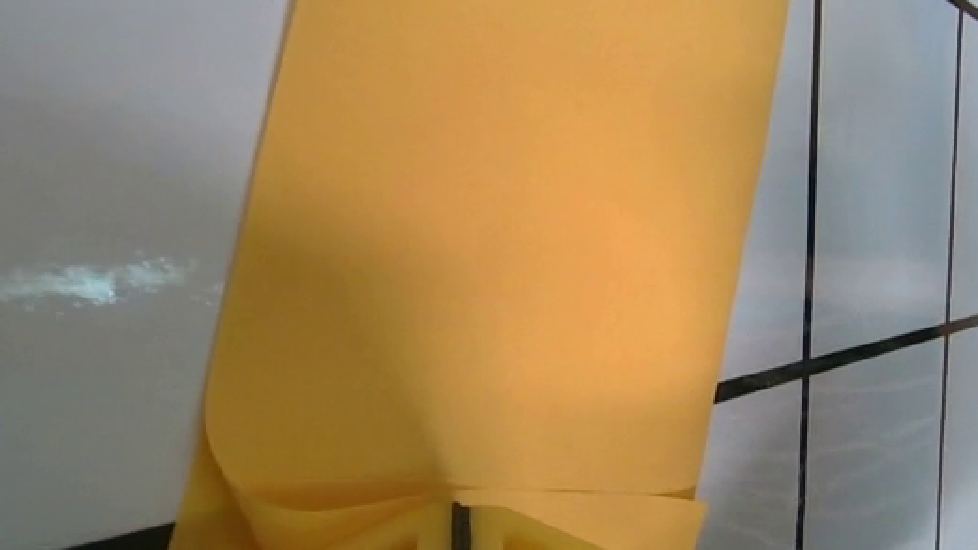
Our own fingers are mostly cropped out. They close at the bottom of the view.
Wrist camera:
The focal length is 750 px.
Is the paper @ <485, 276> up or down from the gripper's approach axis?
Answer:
up
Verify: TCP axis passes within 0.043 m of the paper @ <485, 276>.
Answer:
yep
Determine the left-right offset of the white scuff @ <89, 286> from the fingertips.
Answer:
left: 3.4 cm
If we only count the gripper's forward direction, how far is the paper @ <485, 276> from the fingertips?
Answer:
2.0 cm
